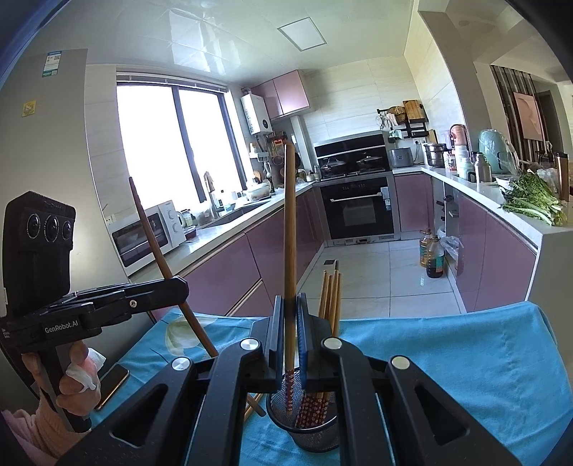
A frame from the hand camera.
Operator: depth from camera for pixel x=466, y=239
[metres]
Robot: 0.94 m
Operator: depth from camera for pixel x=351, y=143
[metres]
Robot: 2.38 m
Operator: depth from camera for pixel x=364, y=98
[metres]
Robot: 2.17 m
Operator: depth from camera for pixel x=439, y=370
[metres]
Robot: 0.23 m
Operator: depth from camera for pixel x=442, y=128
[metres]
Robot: 1.56 m
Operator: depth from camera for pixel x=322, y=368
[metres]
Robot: 0.07 m
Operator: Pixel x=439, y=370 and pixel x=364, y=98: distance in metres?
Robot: 2.93 m
